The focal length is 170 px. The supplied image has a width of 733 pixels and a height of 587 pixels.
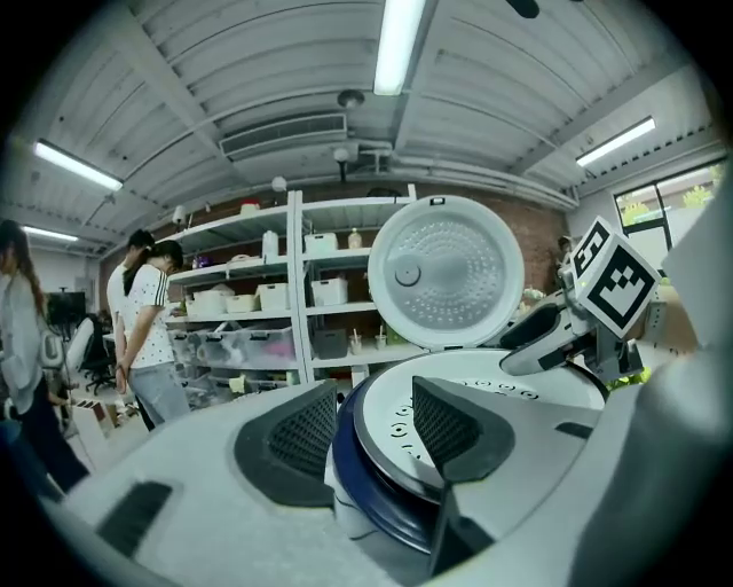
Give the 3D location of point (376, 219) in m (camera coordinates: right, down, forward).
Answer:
(0.032, -0.747, 1.662)

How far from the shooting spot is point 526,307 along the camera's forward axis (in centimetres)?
141.9

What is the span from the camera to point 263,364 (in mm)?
1179

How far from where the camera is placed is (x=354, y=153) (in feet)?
4.830

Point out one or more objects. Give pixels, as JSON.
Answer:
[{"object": "tray", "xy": [493, 383]}]

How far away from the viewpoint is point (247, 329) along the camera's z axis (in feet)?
3.795

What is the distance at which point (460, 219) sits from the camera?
0.272 m

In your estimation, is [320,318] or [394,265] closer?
[394,265]

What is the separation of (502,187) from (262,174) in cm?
316.0

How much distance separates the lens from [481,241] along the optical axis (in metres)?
0.265

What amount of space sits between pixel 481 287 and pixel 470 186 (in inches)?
102.12

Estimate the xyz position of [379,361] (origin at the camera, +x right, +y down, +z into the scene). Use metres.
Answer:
(0.052, 0.533, 1.306)

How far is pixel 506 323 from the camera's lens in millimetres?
237

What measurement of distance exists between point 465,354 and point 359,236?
1.292 m

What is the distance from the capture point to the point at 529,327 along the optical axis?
18.9 centimetres

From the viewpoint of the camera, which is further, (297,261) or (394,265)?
(297,261)

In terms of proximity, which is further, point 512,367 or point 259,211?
point 259,211

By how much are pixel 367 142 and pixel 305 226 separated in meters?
1.104
